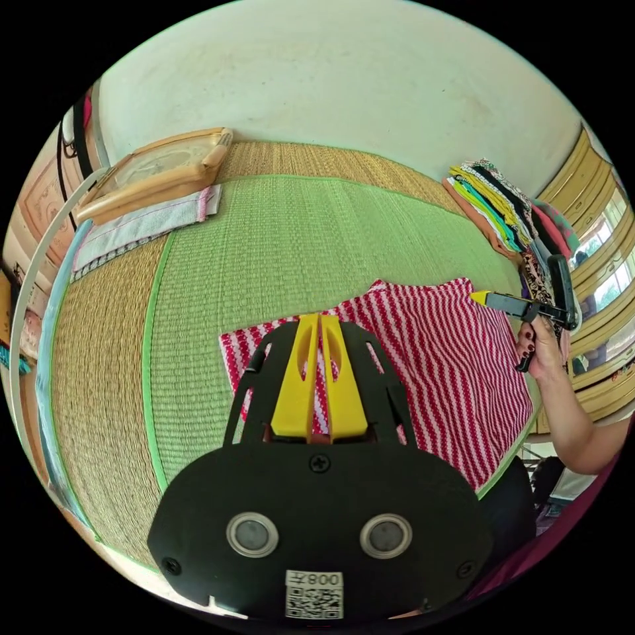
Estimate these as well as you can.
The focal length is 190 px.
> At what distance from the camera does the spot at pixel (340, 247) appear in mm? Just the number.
355
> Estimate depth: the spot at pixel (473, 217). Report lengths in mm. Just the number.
647
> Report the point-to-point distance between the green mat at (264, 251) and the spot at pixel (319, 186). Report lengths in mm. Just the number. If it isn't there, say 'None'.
285
